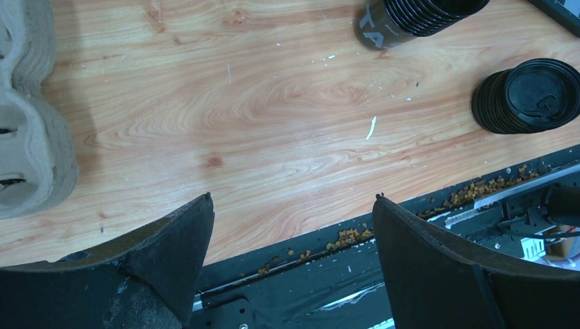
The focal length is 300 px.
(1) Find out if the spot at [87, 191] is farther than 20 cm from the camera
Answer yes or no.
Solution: Yes
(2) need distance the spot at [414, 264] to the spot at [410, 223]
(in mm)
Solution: About 15 mm apart.
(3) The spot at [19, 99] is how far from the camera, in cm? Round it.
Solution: Looks like 22 cm.
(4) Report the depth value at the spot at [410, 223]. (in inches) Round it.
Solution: Maybe 4 in.
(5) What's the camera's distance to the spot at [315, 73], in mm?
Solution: The camera is 375 mm from the spot at [315, 73].
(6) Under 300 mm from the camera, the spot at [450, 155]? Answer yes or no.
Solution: No
